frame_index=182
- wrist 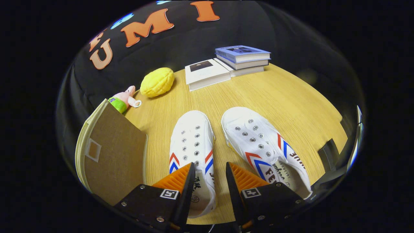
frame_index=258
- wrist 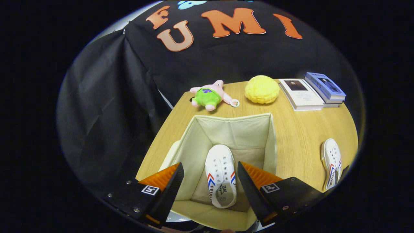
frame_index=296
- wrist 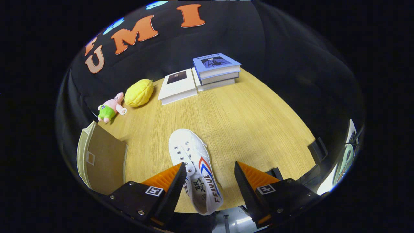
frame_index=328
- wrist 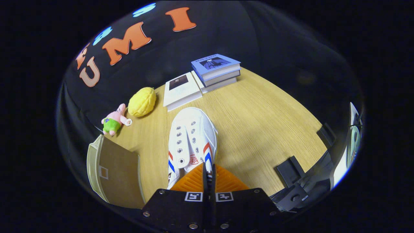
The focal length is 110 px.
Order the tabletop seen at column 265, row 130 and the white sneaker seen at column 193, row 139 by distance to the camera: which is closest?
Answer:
white sneaker
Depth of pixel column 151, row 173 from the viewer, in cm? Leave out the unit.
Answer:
24.5
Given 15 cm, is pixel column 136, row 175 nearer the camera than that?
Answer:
No
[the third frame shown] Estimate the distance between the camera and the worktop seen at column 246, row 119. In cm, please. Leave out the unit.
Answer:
28.6
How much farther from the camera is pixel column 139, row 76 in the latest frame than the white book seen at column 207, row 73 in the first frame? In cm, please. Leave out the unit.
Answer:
20.3
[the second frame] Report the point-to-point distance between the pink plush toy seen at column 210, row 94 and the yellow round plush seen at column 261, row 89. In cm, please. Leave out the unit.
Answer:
22.8
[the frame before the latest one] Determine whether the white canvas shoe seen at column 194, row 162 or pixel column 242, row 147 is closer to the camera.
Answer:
white canvas shoe seen at column 194, row 162
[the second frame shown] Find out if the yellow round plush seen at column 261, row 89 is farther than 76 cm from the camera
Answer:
No
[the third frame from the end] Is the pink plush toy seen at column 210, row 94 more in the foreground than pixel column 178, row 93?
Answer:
Yes
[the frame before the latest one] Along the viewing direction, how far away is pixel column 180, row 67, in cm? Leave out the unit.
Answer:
63.4
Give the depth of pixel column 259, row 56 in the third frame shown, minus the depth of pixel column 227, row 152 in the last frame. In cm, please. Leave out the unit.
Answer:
37.2
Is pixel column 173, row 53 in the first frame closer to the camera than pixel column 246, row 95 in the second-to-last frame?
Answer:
No
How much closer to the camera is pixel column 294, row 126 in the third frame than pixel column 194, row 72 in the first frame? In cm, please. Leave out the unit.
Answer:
16.2
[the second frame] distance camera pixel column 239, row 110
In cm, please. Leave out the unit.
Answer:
46.4
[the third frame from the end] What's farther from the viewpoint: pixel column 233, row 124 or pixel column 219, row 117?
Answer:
pixel column 219, row 117
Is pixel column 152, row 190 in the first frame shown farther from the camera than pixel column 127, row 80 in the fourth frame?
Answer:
No
